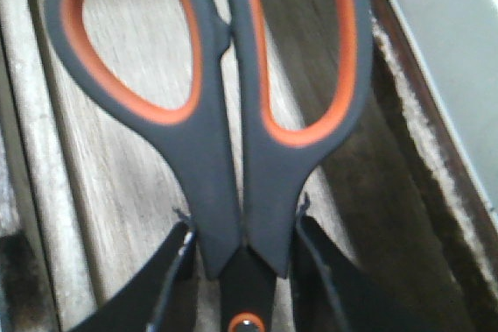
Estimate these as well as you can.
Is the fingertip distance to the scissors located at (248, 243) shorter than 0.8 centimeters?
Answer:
no
